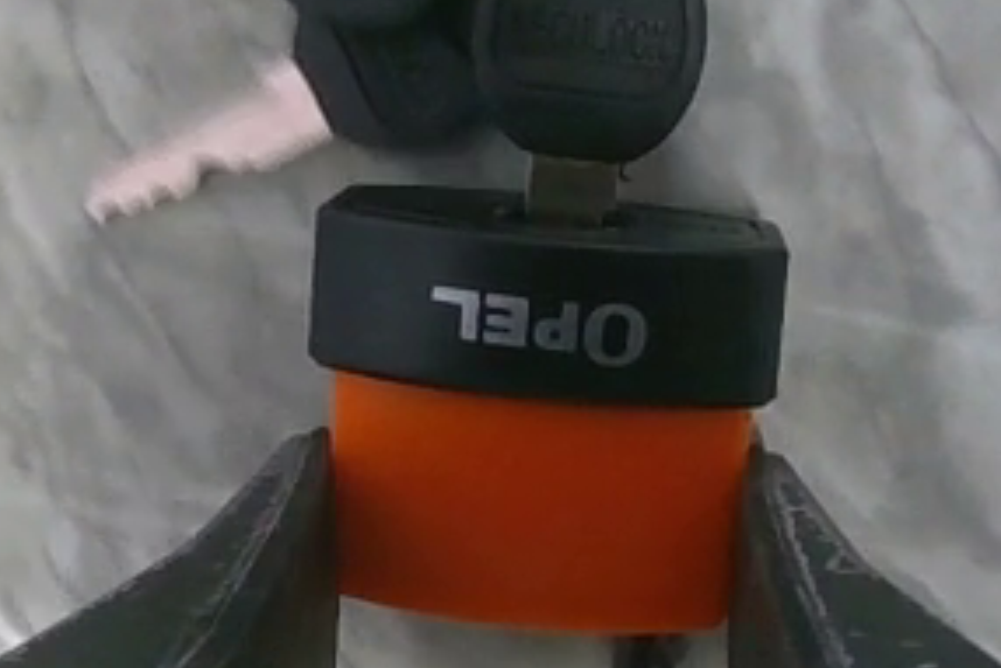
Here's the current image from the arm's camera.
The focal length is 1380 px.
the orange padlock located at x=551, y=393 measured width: 4.1 cm
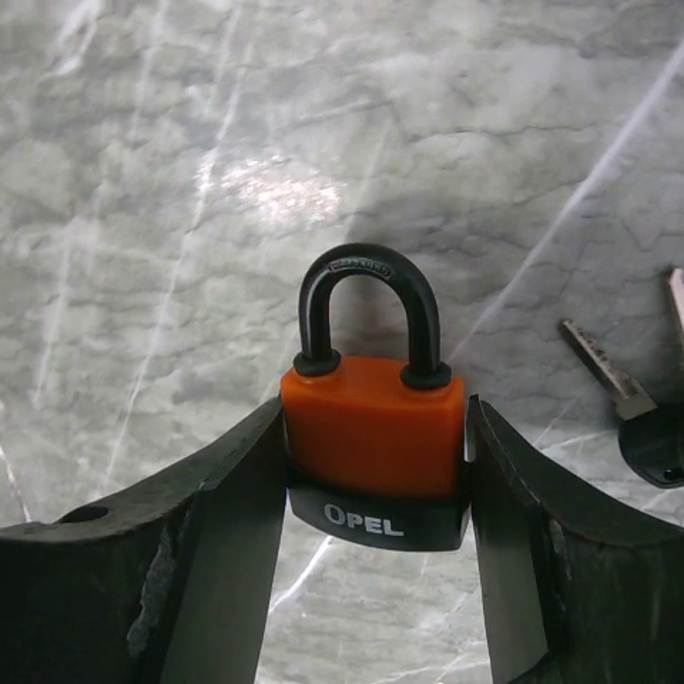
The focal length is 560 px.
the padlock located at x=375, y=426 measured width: 4.1 cm
